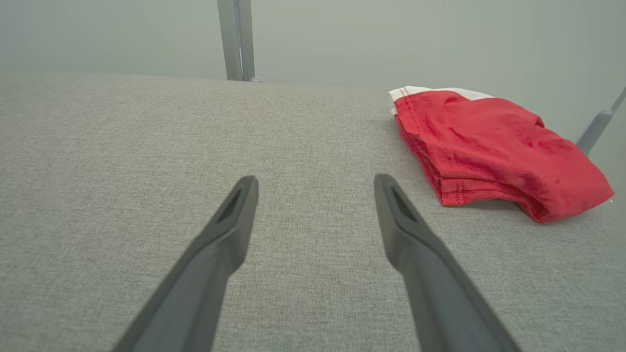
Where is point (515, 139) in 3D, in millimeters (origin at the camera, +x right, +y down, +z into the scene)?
(196, -36, 284)

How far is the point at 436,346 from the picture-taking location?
6.4 cm

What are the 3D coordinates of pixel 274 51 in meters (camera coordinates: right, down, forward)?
(-0.090, -0.293, 0.666)

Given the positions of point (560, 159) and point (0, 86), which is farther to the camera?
point (0, 86)

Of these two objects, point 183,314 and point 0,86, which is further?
point 0,86

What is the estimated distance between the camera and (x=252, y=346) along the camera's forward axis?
165mm

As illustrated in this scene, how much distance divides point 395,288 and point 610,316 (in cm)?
15.2

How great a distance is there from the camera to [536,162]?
25.7 cm

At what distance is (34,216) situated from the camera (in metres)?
0.20

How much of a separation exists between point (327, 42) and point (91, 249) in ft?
2.00

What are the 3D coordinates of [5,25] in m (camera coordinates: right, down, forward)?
(-0.715, -0.348, 0.598)

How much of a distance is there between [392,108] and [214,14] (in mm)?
483

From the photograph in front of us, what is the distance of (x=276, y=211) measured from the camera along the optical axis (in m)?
0.23

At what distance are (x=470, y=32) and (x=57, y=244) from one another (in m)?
0.78

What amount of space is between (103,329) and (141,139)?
6.99 inches

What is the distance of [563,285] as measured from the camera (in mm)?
214

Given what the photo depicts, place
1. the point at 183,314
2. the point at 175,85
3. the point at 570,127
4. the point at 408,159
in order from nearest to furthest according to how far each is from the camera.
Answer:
the point at 183,314, the point at 408,159, the point at 175,85, the point at 570,127

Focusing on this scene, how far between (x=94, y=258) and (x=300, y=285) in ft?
0.45

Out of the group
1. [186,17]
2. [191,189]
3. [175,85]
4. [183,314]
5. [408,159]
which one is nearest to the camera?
[183,314]

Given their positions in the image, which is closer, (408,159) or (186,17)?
(408,159)

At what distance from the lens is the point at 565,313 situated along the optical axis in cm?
19.8

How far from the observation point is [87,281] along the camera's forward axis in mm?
179

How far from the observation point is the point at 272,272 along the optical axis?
0.20m
